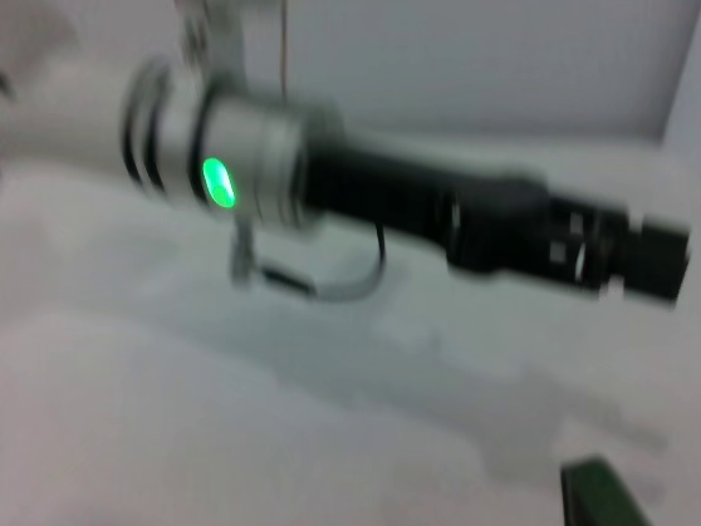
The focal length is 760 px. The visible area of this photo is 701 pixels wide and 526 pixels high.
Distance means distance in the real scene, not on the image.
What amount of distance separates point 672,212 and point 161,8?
467mm

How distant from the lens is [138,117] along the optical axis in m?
0.30

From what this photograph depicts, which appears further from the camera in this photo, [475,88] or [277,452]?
[475,88]

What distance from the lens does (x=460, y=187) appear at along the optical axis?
267mm

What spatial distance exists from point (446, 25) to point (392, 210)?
0.45 m

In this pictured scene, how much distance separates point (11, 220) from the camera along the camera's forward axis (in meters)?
0.54

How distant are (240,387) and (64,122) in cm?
17.3

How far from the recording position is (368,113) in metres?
0.72

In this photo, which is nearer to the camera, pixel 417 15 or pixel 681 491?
pixel 681 491

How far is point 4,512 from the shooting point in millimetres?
336

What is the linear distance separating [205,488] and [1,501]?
0.09 metres

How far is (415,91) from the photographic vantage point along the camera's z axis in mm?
710

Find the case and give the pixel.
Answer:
(604, 510)

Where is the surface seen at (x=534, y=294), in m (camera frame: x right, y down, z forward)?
(0.128, 0.022, 0.531)

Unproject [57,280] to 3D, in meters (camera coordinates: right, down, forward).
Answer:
(-0.185, 0.011, 0.484)

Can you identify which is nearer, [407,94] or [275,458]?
[275,458]

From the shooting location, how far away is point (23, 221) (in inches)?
21.28

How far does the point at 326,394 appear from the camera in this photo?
0.42m
